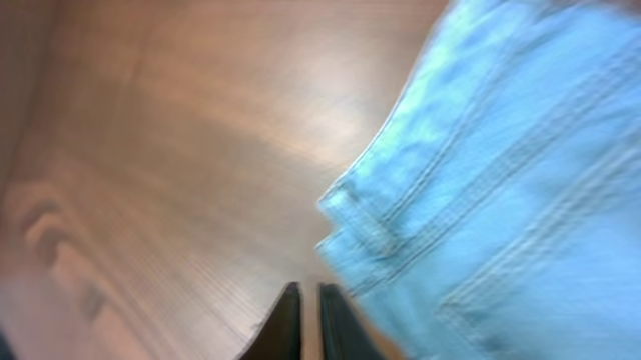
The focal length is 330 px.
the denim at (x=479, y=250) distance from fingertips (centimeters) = 11.9
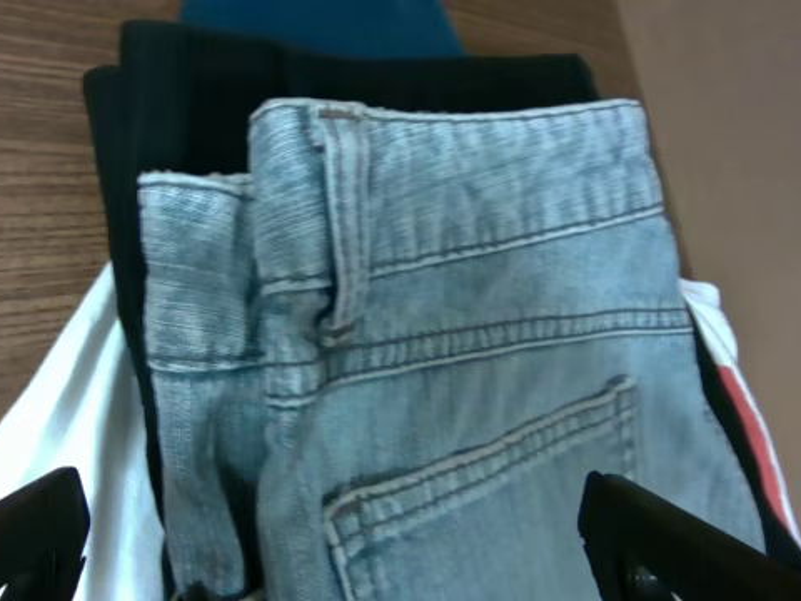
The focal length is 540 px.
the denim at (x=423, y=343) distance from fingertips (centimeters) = 6.2
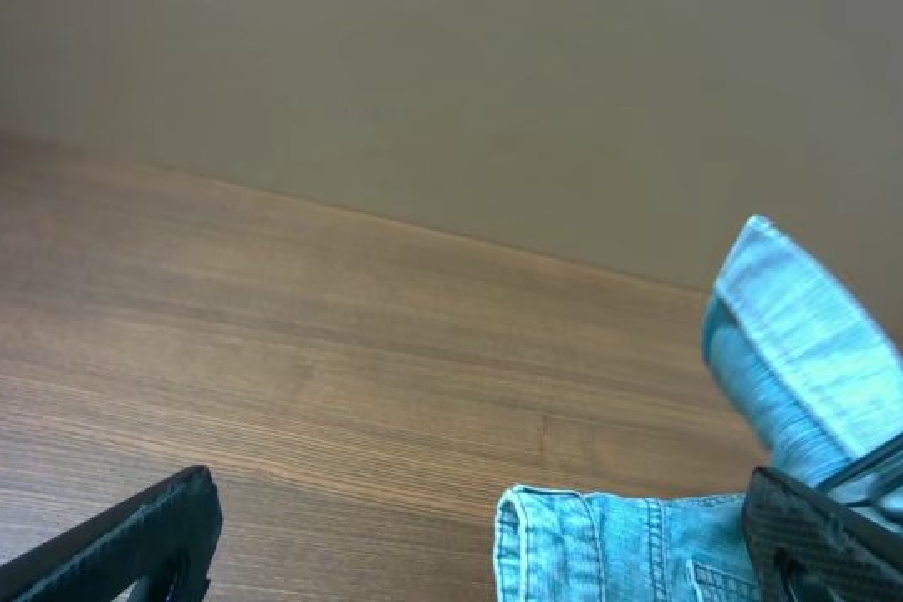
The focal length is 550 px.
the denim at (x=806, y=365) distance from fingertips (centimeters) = 13.0
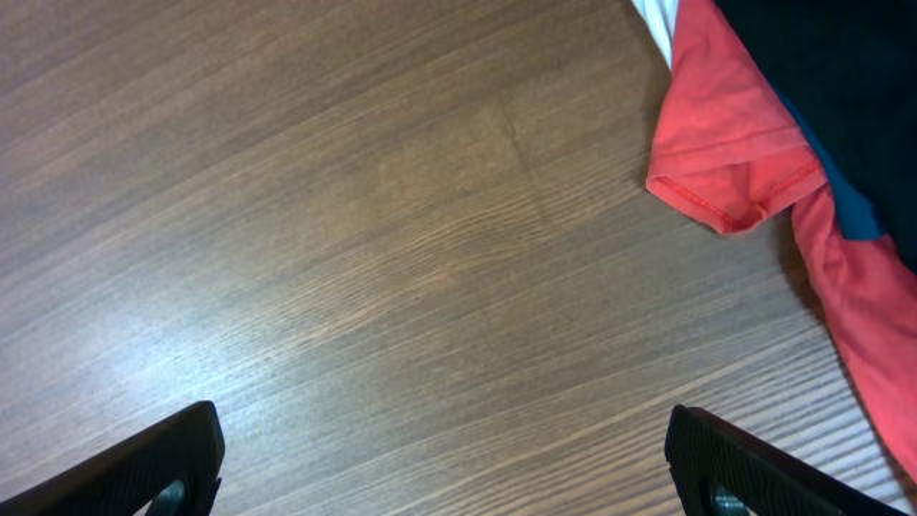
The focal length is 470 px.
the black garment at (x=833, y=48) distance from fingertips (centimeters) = 33.0
